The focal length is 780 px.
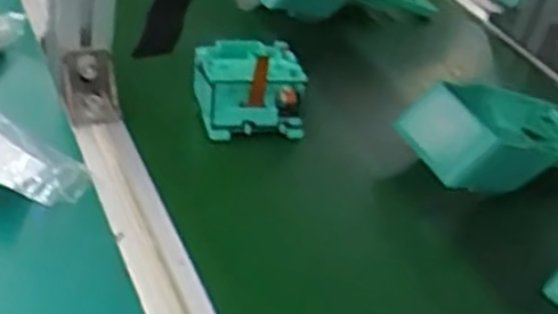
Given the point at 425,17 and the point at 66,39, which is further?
the point at 425,17

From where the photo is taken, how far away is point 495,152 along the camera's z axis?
53.4 cm

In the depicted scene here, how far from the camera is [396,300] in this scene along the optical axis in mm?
595

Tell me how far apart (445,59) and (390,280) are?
269 mm

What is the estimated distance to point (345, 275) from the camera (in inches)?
23.88

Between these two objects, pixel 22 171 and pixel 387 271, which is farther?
pixel 387 271

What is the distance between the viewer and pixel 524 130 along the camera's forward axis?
620 millimetres

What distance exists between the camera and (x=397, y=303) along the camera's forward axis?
1.948ft

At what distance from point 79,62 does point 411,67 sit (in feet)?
1.107

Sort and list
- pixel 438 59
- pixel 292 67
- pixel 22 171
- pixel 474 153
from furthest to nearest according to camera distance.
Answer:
pixel 438 59, pixel 292 67, pixel 474 153, pixel 22 171

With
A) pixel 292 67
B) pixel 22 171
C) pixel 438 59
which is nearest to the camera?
pixel 22 171

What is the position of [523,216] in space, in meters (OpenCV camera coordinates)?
(0.170, 0.042, 0.565)

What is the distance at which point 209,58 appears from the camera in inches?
22.61

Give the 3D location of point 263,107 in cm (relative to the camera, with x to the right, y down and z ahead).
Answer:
(-1.2, -3.5, 57.2)

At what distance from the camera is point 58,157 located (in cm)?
49.7

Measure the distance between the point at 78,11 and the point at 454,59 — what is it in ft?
1.265

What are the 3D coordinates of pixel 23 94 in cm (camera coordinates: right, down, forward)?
(-18.9, -4.6, 56.7)

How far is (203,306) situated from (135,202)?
9.3 centimetres

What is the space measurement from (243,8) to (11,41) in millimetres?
247

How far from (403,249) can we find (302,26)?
0.259 m

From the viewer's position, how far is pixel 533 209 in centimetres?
57.4

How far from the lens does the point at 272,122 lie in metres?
0.579
